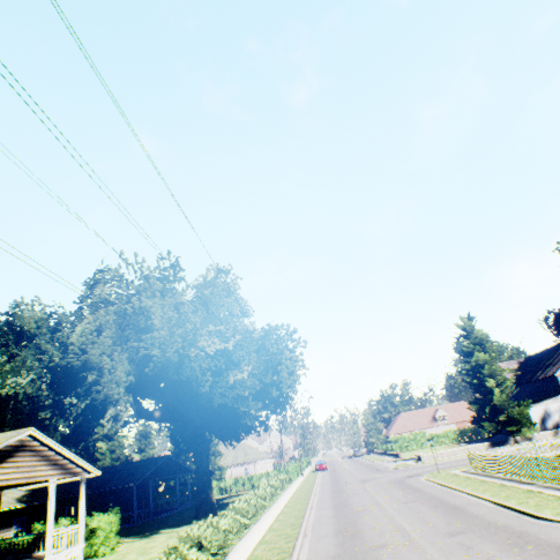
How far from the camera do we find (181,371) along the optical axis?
76.1 feet

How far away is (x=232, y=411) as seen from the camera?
27.3 m

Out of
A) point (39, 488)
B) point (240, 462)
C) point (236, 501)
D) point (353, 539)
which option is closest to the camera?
point (353, 539)

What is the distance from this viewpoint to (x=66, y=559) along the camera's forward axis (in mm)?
17497

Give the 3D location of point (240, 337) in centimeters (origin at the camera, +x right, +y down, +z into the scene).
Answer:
(-299, 457, 2770)

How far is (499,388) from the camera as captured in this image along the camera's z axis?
140 feet

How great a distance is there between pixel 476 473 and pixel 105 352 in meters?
28.7

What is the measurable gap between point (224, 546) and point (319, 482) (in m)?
29.1

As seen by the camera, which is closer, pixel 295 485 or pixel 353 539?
pixel 353 539

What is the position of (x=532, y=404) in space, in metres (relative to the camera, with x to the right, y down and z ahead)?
(32.71, 16.48, 46.69)

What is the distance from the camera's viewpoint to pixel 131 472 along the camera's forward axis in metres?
36.3

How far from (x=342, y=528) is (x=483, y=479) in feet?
35.6

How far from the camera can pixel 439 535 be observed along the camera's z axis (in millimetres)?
12706

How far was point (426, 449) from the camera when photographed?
205 ft

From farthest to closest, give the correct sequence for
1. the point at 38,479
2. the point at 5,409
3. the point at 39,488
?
the point at 5,409 → the point at 39,488 → the point at 38,479

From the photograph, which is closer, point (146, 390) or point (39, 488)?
point (146, 390)

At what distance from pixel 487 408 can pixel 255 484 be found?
3086 centimetres

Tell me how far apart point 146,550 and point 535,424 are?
43269 millimetres

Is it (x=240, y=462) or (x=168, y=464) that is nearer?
(x=168, y=464)

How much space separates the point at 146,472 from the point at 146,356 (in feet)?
46.3

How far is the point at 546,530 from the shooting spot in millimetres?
11057

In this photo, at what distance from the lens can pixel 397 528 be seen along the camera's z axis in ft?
48.2

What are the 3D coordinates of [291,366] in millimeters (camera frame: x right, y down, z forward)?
(944, 7479, 30508)
